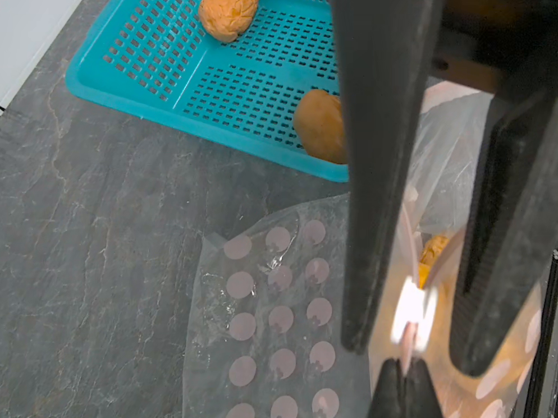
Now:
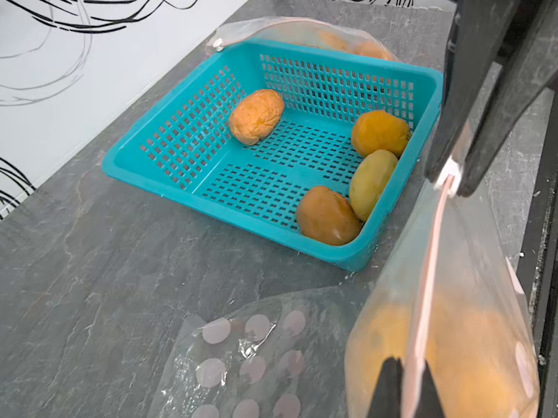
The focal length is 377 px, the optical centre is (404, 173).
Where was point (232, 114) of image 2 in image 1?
[201, 5]
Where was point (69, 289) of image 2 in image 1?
[72, 215]
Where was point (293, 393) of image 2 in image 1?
[323, 297]
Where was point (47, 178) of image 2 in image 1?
[13, 95]
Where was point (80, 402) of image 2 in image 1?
[114, 319]
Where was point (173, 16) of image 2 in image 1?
out of view
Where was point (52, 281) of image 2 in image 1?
[53, 207]
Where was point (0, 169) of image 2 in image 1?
out of view
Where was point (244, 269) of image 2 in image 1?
[247, 183]
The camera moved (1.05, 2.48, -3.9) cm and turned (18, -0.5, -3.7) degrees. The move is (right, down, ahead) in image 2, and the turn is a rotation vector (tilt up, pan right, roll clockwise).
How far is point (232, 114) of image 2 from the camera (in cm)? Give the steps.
Same point in image 1: (201, 5)
Lens distortion: small, but non-square pixels can throw off triangulation
Depth by eye ≈ 54.6 cm
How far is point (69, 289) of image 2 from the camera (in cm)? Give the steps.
Same point in image 1: (72, 215)
Lens distortion: small, but non-square pixels can throw off triangulation
Depth by eye ≈ 45.8 cm
